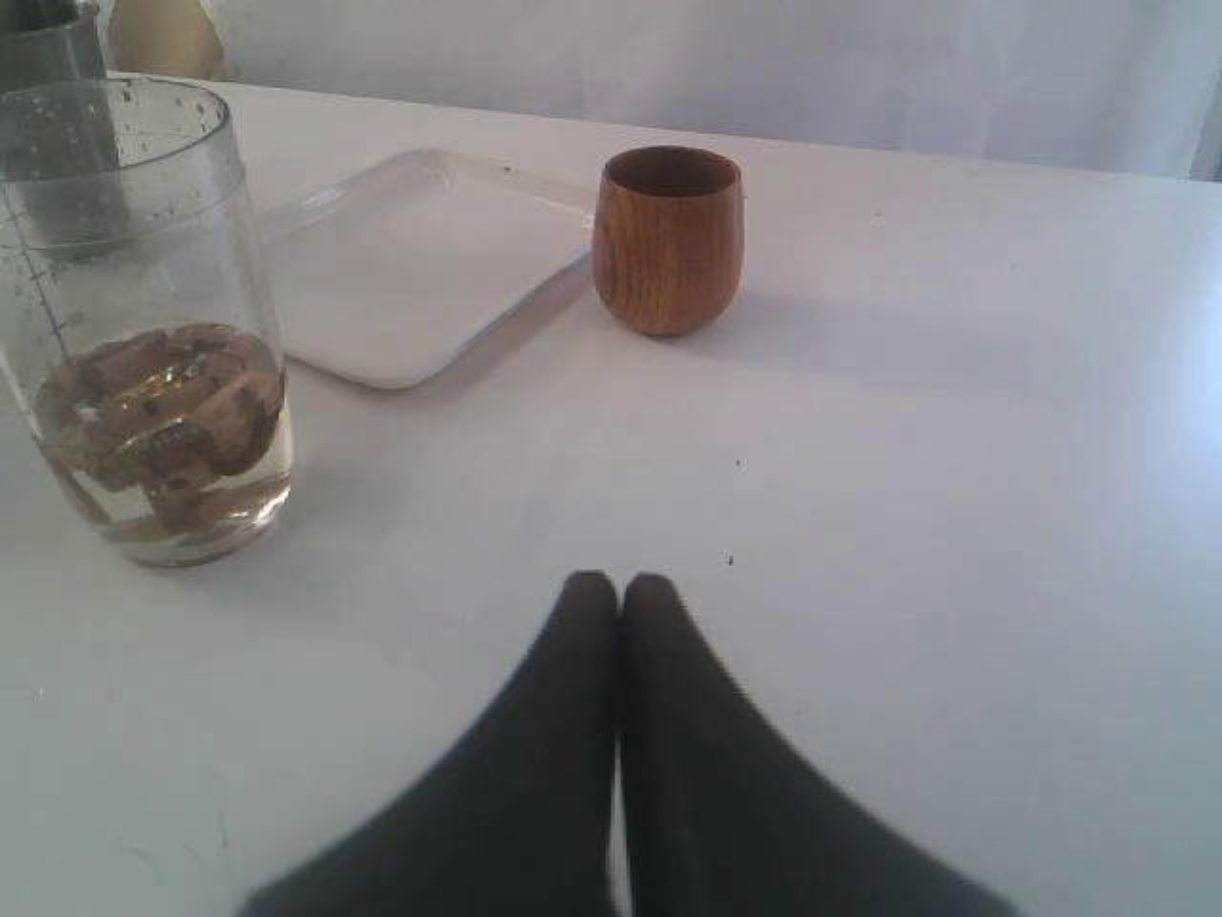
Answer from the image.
Does the width of the wooden cup exceed 5 cm?
Answer: Yep
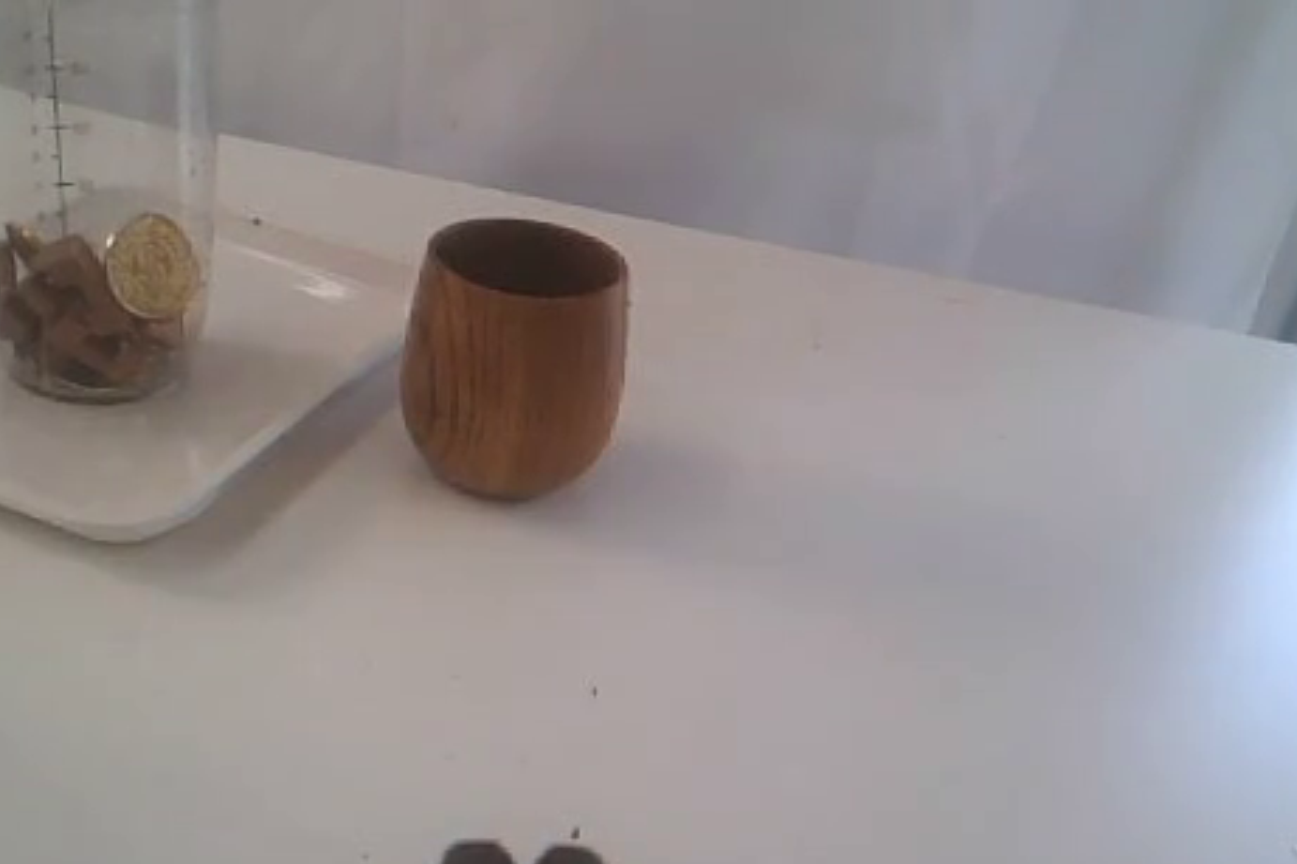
Does the width of the brown wooden cup exceed 3.8 cm?
Answer: Yep
